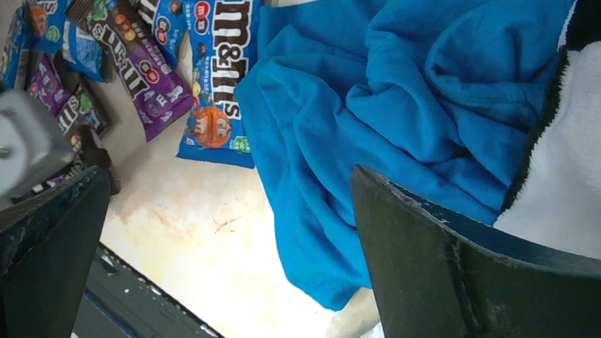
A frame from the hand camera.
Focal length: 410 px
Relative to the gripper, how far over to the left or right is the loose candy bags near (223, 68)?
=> Left 0.8 cm
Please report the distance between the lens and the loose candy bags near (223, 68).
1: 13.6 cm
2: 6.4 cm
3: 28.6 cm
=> 3
